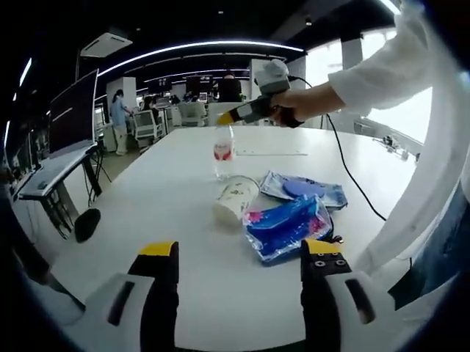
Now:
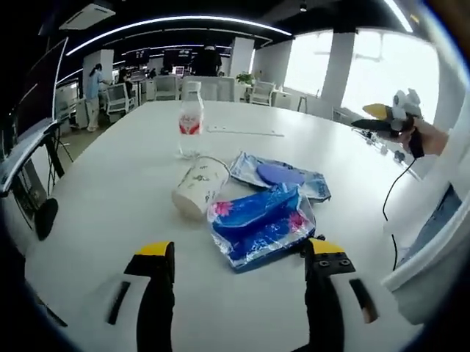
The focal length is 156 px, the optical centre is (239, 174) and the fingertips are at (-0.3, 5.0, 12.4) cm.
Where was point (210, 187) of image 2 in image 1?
[244, 199]
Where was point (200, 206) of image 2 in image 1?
[237, 213]
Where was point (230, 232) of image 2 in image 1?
[261, 233]
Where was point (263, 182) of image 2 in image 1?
[288, 195]
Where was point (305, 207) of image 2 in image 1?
[323, 213]
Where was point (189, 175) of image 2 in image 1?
[227, 190]
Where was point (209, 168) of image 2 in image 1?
[243, 184]
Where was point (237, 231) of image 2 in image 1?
[266, 232]
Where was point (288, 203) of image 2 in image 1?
[308, 210]
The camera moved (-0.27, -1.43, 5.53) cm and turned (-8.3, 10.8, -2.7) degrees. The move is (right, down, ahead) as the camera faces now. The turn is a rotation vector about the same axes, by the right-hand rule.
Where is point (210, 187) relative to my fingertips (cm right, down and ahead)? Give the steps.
Match in image 1: (244, 199)
Lens distortion: small
Without the rotation = (244, 199) rotated by (8.3, -10.8, 2.7) degrees = (214, 176)
Shift in y = 176 - 187 = -11 px
Pixels from centre = 176 - 174 = 2 px
Depth = (focal length * move down - pixels from centre * move ahead) / shift = (156 * (-1.43) - 2 * 5.53) / (-11) = (-223.08 - 11.06) / (-11) = -234.14 / (-11) = 21.3 cm
Right of the camera = (x - centre x) * depth / focal length = (210 - 239) * 21.3 / 156 = -4.0 cm
Down from the camera = (y - centre y) * depth / focal length = (187 - 174) * 21.3 / 156 = 1.8 cm
Offset = (right, down, depth) - fingertips = (-4.0, 1.8, 21.3) - (-0.3, 5.0, 12.4) = (-3.7, -3.2, 8.9) cm
Would the fingertips close on that exact spot? no
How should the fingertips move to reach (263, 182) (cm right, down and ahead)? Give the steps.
Match in image 1: (288, 195)
Lens distortion: small
Without the rotation = (288, 195) rotated by (8.3, -10.8, 2.7) degrees = (256, 173)
Shift in y = 173 - 182 = -9 px, too small to triangulate
Depth by eye: about 30.7 cm
Right of the camera = (x - centre x) * depth / focal length = (263 - 239) * 30.7 / 156 = 4.7 cm
Down from the camera = (y - centre y) * depth / focal length = (182 - 174) * 30.7 / 156 = 1.6 cm
Offset = (right, down, depth) - fingertips = (4.7, 1.6, 30.7) - (-0.3, 5.0, 12.4) = (5.0, -3.4, 18.3) cm
Would the fingertips close on that exact spot? no
